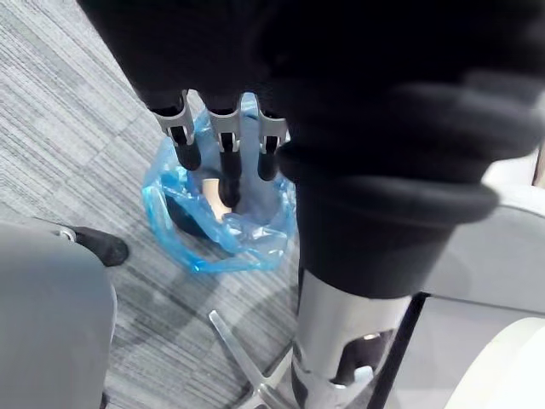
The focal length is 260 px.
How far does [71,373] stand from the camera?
13.4 centimetres

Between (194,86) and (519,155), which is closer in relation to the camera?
(519,155)

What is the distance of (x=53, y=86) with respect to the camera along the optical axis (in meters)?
0.487

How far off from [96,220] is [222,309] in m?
0.339

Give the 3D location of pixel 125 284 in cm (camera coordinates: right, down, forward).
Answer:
(-31.8, 14.9, 53.5)

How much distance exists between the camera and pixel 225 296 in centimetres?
63.8

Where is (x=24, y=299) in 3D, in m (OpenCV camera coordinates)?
(-0.118, 0.041, 0.119)

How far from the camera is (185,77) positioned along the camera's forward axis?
0.240 feet

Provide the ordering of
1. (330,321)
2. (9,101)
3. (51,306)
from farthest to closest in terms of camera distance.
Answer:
(9,101)
(51,306)
(330,321)

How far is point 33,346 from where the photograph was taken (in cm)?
11.6

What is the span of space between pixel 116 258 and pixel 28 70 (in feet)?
1.257

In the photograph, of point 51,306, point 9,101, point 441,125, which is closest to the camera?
point 441,125

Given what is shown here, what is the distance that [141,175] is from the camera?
554mm

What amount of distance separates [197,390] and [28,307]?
607 mm

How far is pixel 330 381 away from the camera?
7.3 centimetres

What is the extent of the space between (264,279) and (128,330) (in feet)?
1.056

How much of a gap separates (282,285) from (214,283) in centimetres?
19.3

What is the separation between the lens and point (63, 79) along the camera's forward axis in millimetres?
495

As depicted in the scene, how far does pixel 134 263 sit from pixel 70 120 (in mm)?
306

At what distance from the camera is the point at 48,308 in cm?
12.8

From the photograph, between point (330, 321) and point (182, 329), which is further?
point (182, 329)

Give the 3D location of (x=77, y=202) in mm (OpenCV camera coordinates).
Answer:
(-389, -19, 499)

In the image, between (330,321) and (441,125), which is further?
(330,321)
